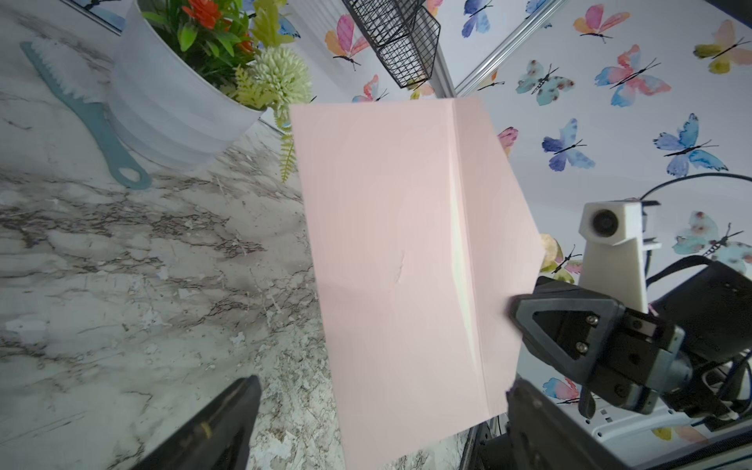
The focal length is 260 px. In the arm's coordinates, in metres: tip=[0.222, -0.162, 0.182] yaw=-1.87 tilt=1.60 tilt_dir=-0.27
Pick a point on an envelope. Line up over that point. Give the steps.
Envelope: pixel (427, 248)
Spot straight below the gripper: below the image
Offset right in the image ≈ 0.009 m
Offset up in the image ≈ 0.078 m
Image right, in the arm's axes = (cos(yaw), sin(yaw)) = (cos(-1.87), sin(-1.87)) = (-0.295, -0.956)
Image up, in the arm's axes = (-sin(yaw), cos(yaw)) = (0.956, -0.295)
Move = offset right · image right + offset up · image up = 0.009 · (-0.295, -0.956) + 0.078 · (0.956, -0.295) = (0.072, -0.032) m
Target = tip + move = (0.222, -0.162) + (0.072, -0.032) = (0.294, -0.194) m
Length of the move = √(0.072² + (-0.032)²) = 0.079 m
Lined up to begin with (within 0.02 m)? 0.079 ≥ 0.02, so no
